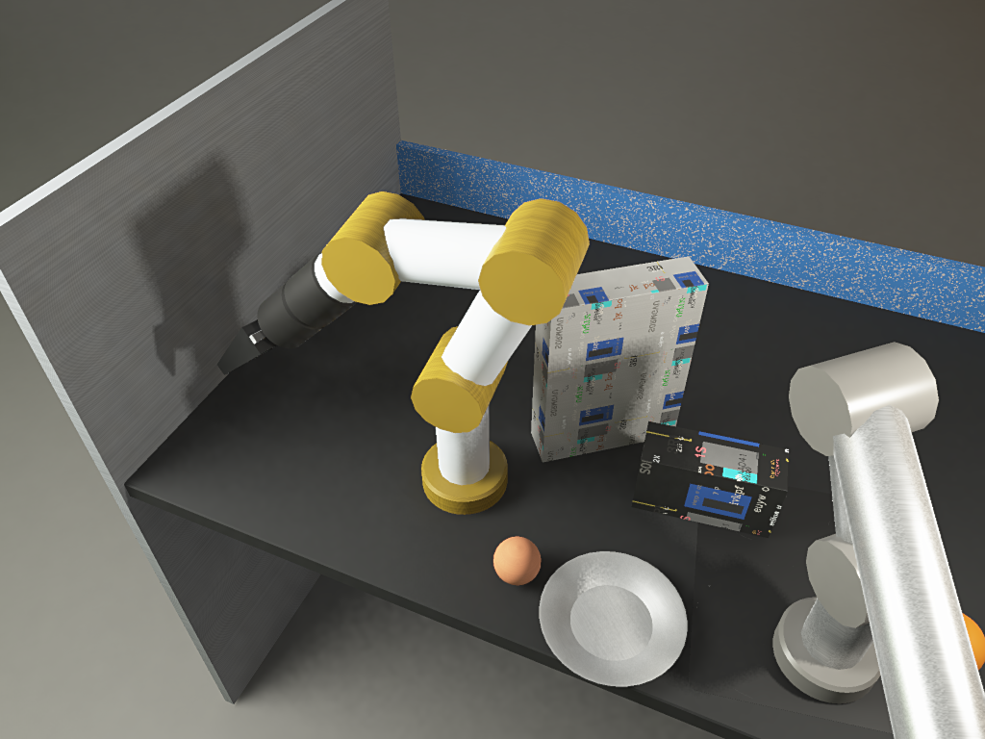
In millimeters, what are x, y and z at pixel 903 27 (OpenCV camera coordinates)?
(1996, -1660, 3904)

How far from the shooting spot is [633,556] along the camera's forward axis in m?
0.975

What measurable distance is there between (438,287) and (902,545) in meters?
0.908

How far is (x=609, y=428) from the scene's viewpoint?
109.2 centimetres

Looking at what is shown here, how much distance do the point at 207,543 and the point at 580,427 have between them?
0.661 meters

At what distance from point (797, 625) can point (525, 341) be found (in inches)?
23.12

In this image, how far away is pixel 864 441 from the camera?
0.684 meters

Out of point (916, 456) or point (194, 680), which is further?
point (194, 680)

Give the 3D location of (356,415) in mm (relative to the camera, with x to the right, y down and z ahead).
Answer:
(-198, 67, 1172)

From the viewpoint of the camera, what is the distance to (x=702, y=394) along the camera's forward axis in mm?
1198

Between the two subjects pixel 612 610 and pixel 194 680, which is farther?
pixel 194 680

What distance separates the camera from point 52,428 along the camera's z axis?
2.061 metres

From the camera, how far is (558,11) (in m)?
4.077

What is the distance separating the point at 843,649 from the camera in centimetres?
82.9

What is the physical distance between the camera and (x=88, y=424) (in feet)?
3.263

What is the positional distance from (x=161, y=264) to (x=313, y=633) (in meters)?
0.920

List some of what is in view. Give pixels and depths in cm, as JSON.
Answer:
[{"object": "ball", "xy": [517, 560], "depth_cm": 93.5}, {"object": "plate", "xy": [613, 619], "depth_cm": 93.4}]
